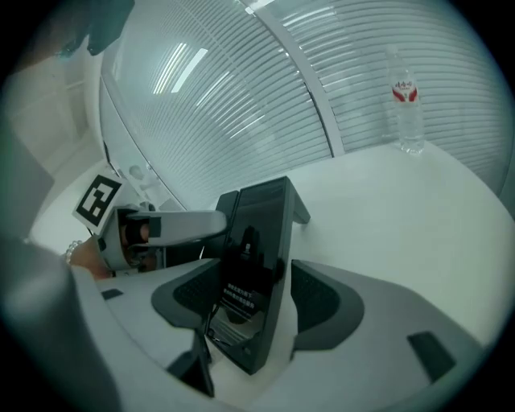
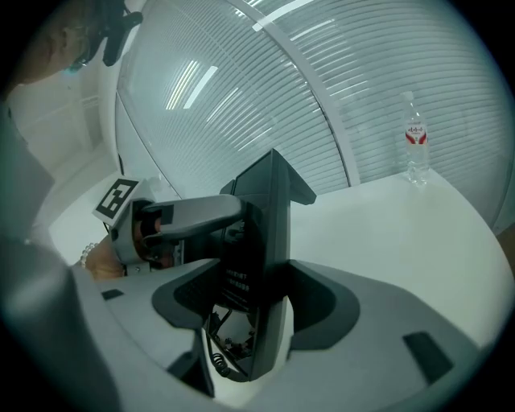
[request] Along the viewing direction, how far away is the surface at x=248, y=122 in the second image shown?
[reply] 15.6 in
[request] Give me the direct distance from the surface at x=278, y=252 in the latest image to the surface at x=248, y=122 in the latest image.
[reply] 17.9 in
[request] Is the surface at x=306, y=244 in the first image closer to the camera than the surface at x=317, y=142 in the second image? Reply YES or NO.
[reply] YES
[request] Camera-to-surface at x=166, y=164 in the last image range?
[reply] 29.9 in
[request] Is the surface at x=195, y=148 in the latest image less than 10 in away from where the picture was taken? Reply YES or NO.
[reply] NO
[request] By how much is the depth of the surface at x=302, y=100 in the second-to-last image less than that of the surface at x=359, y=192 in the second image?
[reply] 2.2 in
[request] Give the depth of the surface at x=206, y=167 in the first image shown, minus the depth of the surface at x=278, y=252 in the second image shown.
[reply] 18.7 in
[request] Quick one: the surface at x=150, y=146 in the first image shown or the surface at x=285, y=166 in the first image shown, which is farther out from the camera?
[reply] The surface at x=150, y=146 in the first image shown
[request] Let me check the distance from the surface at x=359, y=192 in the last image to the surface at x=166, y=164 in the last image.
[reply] 44.4 in
